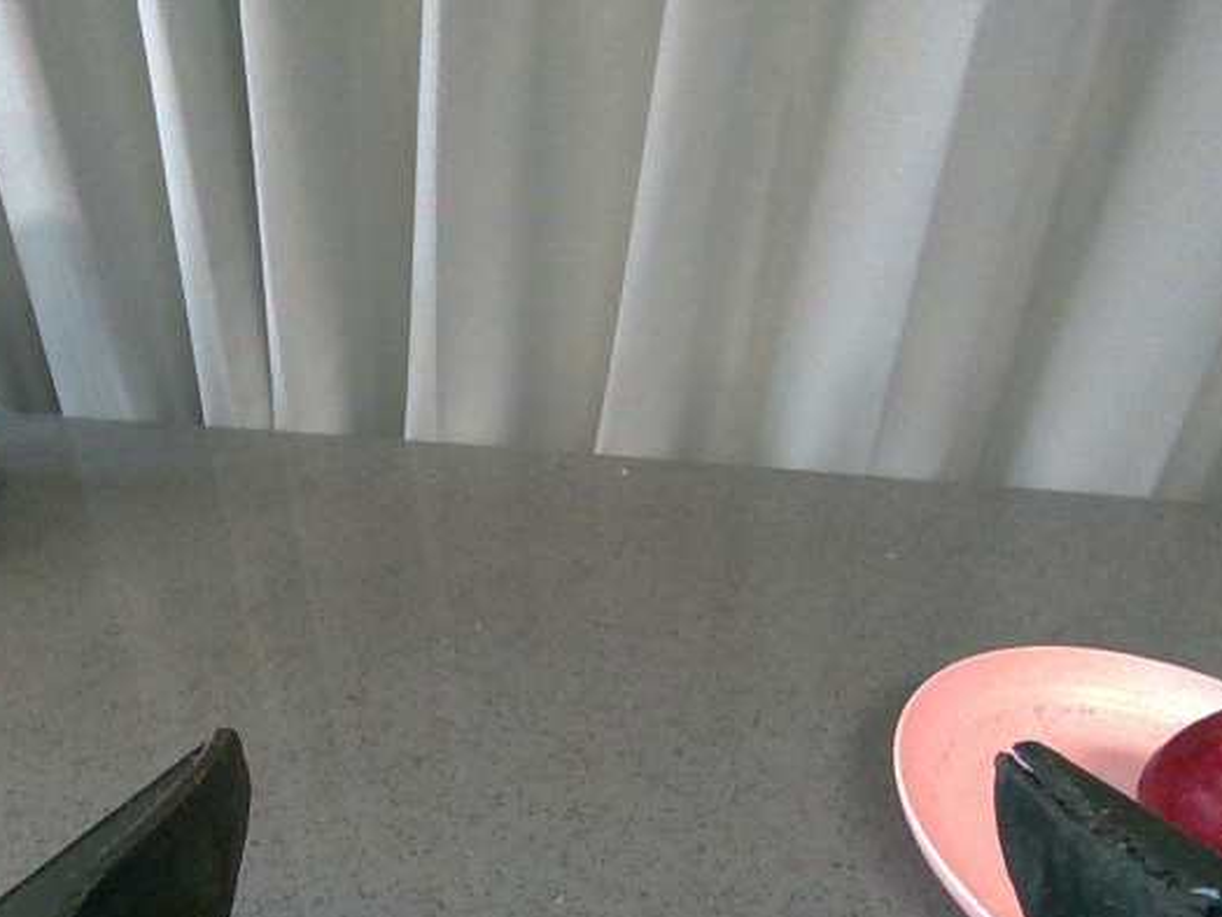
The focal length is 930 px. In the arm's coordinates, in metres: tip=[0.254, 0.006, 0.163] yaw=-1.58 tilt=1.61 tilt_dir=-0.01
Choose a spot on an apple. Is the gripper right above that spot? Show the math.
Apple: pixel (1211, 780)
Where the gripper would land: below the picture
Error right in the picture ≈ 0.256 m
Error up in the picture ≈ 0.193 m
Picture right, in the arm's axes = (cos(yaw), sin(yaw)) = (cos(-1.58), sin(-1.58)) = (-0.009, -1.000)
Picture up, in the arm's axes = (-sin(yaw), cos(yaw)) = (1.000, -0.009)
Move = error right × picture right + error up × picture up = 0.256 × (-0.009, -1.000) + 0.193 × (1.000, -0.009) = (0.191, -0.258) m
New position = tip + move = (0.254, 0.006) + (0.191, -0.258) = (0.445, -0.252) m
Distance to move = √(0.191² + (-0.258)²) = 0.321 m
Lined up (within 0.02 m)? 0.321 ≥ 0.02, so no
